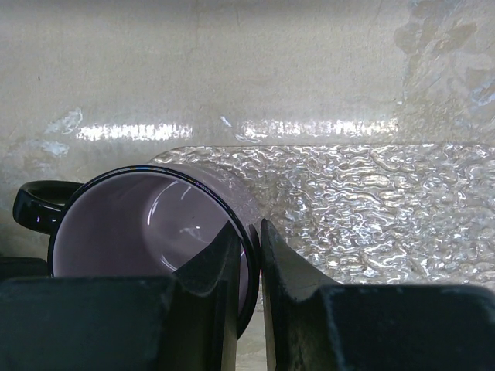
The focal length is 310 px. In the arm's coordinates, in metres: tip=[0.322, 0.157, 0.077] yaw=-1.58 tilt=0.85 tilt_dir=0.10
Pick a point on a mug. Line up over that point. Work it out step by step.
Mug: pixel (138, 220)
Going straight down, the gripper lands at: (250, 226)
Error right in the image: about -0.064 m
Error up in the image: about 0.000 m
Image right, in the arm's axes = (cos(yaw), sin(yaw)) = (cos(-1.58), sin(-1.58)) = (-0.009, -1.000)
Image up, in the arm's axes = (-sin(yaw), cos(yaw)) = (1.000, -0.009)
Move = error right * image right + error up * image up = -0.064 * (-0.009, -1.000) + 0.000 * (1.000, -0.009) = (0.001, 0.064) m
Goal = tip + move = (0.322, 0.157) + (0.001, 0.064) = (0.323, 0.221) m
Distance to move = sqrt(0.001^2 + 0.064^2) = 0.064 m
Already lined up (within 0.02 m)? 0.064 >= 0.02, so no
